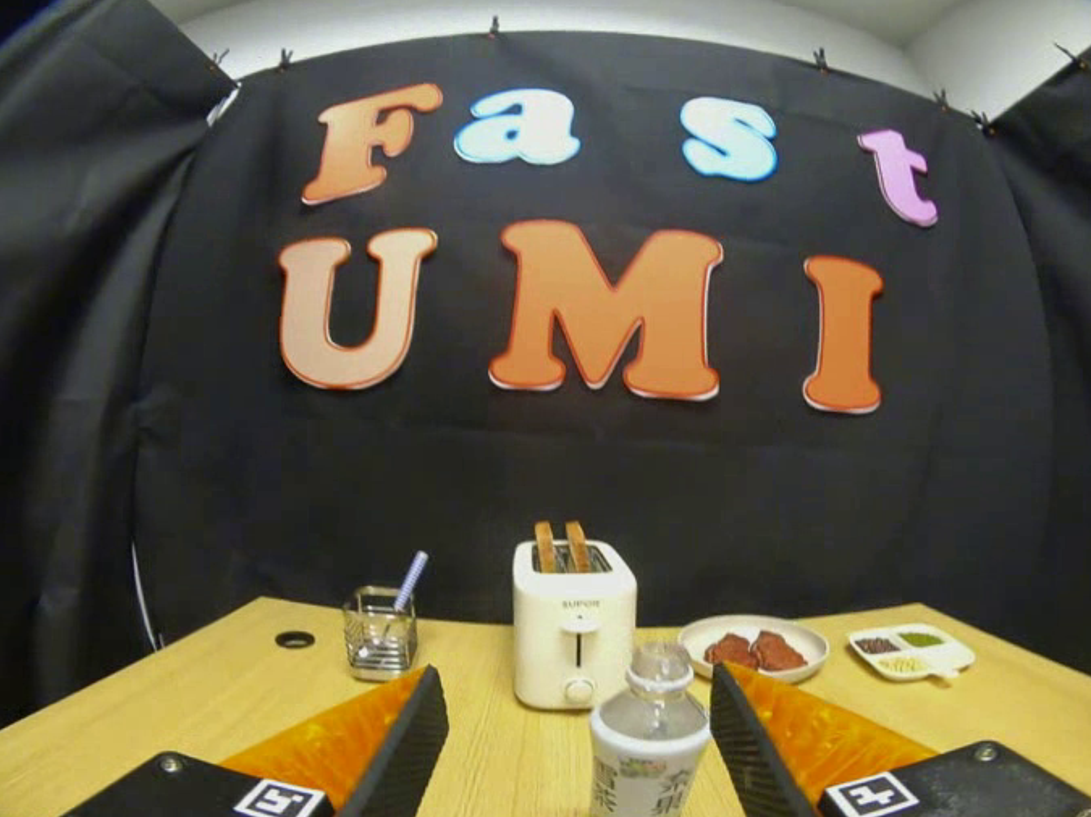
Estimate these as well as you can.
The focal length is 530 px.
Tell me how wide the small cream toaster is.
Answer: approximately 11.7 centimeters
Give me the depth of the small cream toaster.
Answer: approximately 48.6 centimeters
